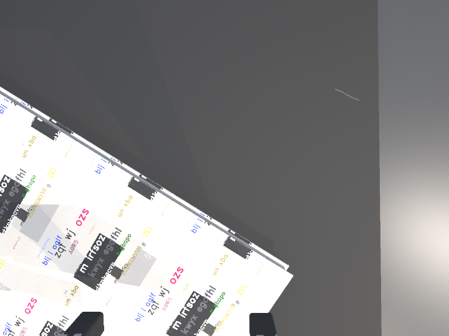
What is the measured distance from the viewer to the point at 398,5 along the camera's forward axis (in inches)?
5.27

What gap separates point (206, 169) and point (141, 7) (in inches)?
3.26

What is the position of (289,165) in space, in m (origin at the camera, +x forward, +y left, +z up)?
(0.140, -0.032, 0.001)

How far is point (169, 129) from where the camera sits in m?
0.14

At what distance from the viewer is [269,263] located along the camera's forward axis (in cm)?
13.3

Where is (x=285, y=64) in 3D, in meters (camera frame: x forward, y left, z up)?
(0.136, -0.029, 0.049)

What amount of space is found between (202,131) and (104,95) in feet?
0.17

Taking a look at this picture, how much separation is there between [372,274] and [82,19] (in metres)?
0.19

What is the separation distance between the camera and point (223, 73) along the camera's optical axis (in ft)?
0.45

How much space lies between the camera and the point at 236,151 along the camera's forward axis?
14.0 centimetres

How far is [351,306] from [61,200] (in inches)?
5.94

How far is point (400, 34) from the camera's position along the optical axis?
0.14m

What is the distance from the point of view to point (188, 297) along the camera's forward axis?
13.6 centimetres

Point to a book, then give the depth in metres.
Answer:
(113,244), 0.135 metres

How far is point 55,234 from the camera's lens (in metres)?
0.14
